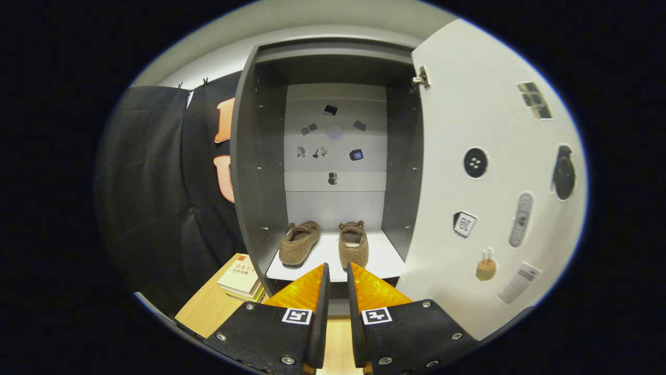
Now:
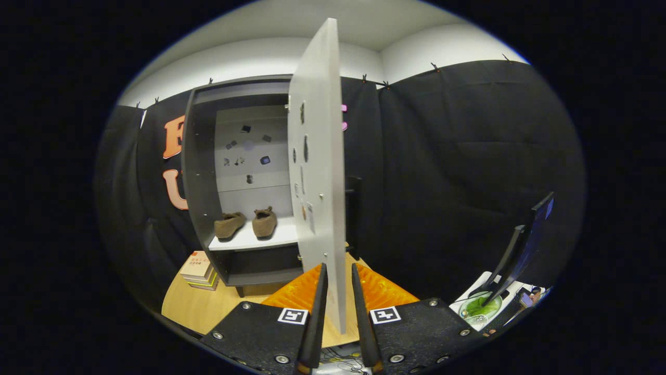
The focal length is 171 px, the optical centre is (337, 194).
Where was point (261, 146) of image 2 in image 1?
[352, 135]
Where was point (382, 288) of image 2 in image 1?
on the gripper
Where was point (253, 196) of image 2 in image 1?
[335, 201]
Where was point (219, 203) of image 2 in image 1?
[286, 206]
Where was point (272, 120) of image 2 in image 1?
[368, 102]
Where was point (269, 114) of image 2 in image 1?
[363, 95]
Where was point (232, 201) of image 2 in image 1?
[304, 206]
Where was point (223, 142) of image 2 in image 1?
[298, 126]
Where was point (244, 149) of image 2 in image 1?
[328, 137]
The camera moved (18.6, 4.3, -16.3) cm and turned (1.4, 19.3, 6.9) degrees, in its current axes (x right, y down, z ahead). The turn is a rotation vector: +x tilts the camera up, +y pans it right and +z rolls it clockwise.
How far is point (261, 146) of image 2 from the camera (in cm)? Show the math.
Match in image 1: (352, 135)
Lens distortion: too large to triangulate
Estimated depth ~ 68.9 cm
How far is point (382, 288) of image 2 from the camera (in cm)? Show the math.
Match in image 1: it moves with the camera, so can't triangulate
Estimated depth ~ 9.0 cm
